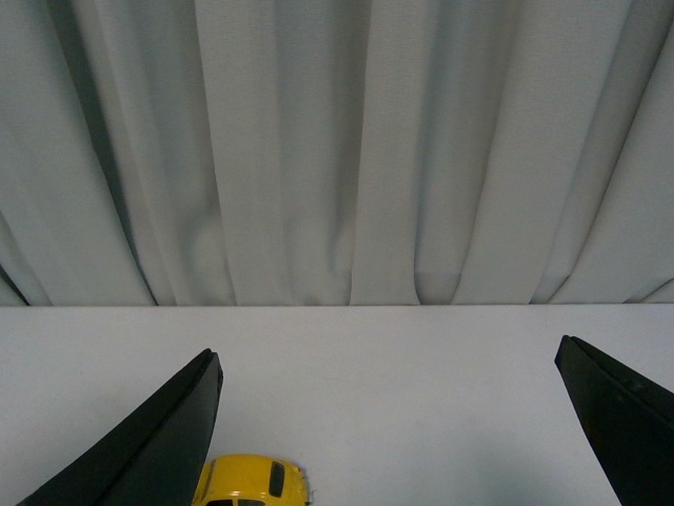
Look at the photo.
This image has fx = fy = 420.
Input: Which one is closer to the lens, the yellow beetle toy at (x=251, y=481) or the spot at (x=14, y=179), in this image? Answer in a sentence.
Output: Between the yellow beetle toy at (x=251, y=481) and the spot at (x=14, y=179), the one that comes first in depth is the yellow beetle toy at (x=251, y=481).
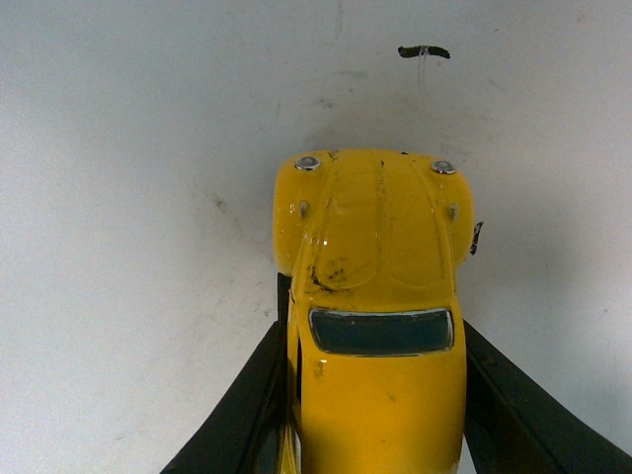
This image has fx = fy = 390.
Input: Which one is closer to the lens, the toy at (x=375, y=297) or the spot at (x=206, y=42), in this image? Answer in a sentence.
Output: Between the toy at (x=375, y=297) and the spot at (x=206, y=42), the one that comes first in depth is the toy at (x=375, y=297).
